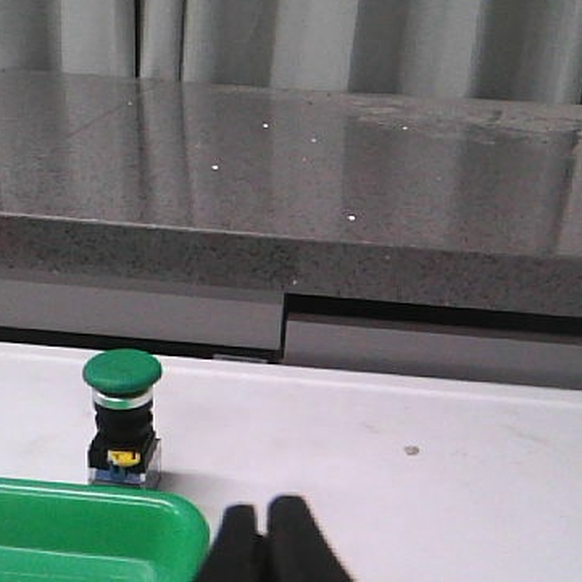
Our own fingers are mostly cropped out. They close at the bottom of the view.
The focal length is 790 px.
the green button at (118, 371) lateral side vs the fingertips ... Left.
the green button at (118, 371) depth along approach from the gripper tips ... 254 mm.
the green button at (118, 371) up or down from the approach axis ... Down.
